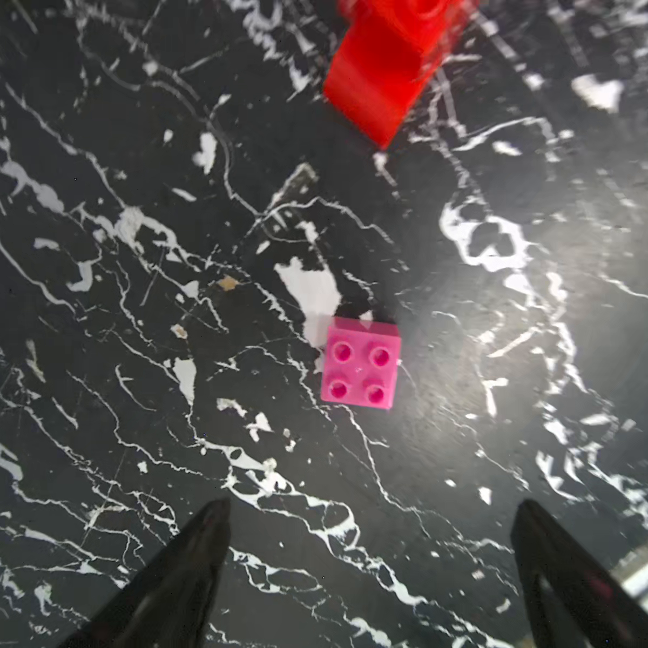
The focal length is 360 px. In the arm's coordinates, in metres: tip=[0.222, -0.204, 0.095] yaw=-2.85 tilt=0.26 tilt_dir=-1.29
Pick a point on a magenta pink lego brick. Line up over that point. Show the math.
Magenta pink lego brick: pixel (361, 354)
Going straight down, the gripper lands at: (372, 408)
Error right in the image ≈ -0.005 m
Error up in the image ≈ 0.022 m
Image right, in the arm's axes = (cos(yaw), sin(yaw)) = (cos(-2.85), sin(-2.85)) = (-0.958, -0.287)
Image up, in the arm's axes = (-sin(yaw), cos(yaw)) = (0.287, -0.958)
Move = error right × image right + error up × image up = -0.005 × (-0.958, -0.287) + 0.022 × (0.287, -0.958) = (0.011, -0.020) m
New position = tip + move = (0.222, -0.204) + (0.011, -0.020) = (0.233, -0.224) m
Length of the move = √(0.011² + (-0.020)²) = 0.023 m
Lined up before moving (within 0.02 m)? 0.023 ≥ 0.02, so no
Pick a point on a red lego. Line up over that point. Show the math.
Red lego: pixel (408, 34)
Going straight down, the gripper lands at: (372, 408)
Error right in the image ≈ 0.010 m
Error up in the image ≈ 0.117 m
Image right, in the arm's axes = (cos(yaw), sin(yaw)) = (cos(-2.85), sin(-2.85)) = (-0.958, -0.287)
Image up, in the arm's axes = (-sin(yaw), cos(yaw)) = (0.287, -0.958)
Move = error right × image right + error up × image up = 0.010 × (-0.958, -0.287) + 0.117 × (0.287, -0.958) = (0.024, -0.115) m
New position = tip + move = (0.222, -0.204) + (0.024, -0.115) = (0.246, -0.319) m
Length of the move = √(0.024² + (-0.115)²) = 0.117 m
Lined up before moving (within 0.02 m)? 0.117 ≥ 0.02, so no
